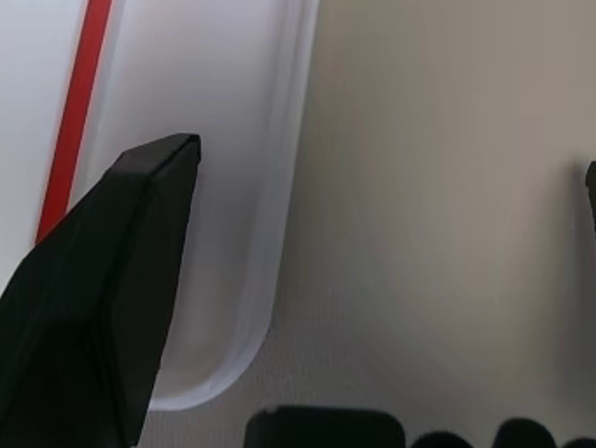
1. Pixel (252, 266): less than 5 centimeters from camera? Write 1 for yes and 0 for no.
0
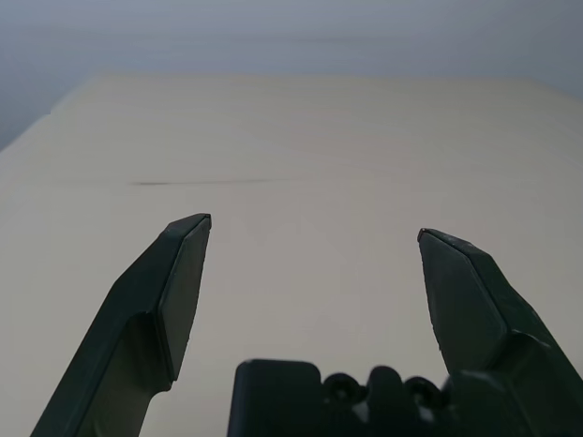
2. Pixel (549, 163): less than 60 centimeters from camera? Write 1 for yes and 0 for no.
1
